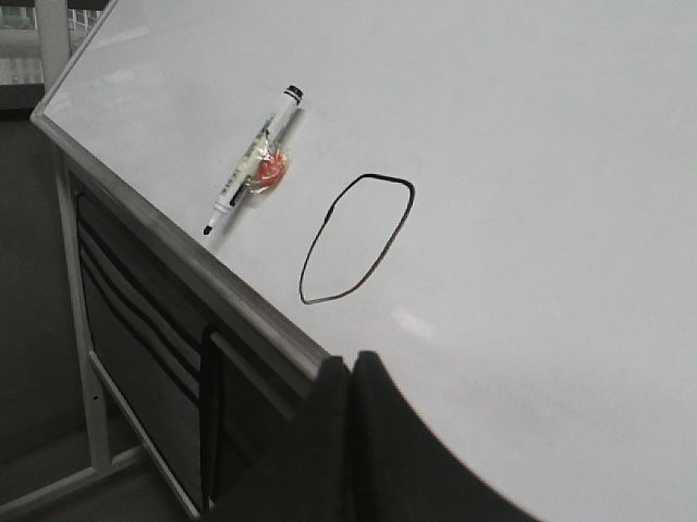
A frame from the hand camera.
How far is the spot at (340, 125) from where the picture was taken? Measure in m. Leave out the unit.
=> 0.410
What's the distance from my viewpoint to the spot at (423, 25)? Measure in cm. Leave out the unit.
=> 40.4
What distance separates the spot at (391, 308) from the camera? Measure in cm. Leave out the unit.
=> 32.6
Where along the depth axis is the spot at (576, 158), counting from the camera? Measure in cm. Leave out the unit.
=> 29.9
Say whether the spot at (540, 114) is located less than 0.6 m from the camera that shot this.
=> yes
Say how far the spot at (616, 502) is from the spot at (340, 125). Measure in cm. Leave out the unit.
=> 29.8
